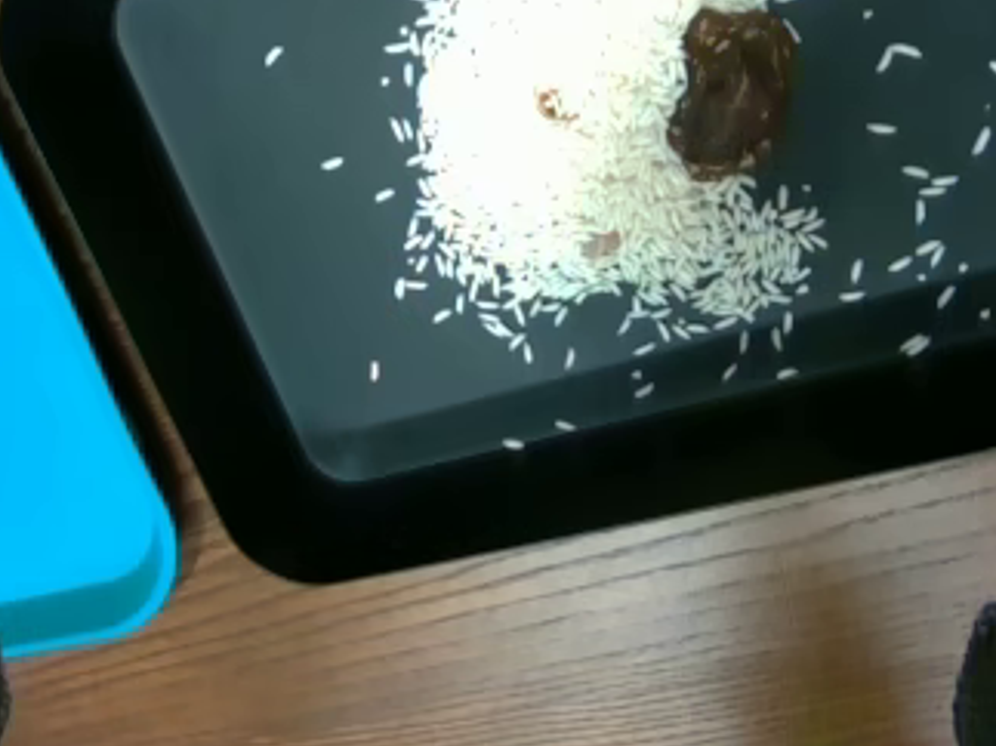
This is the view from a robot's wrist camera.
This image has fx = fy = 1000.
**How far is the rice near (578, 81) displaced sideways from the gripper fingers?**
2.6 cm right

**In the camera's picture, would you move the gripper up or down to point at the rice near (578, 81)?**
Up

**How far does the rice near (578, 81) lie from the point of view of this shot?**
About 26.2 cm

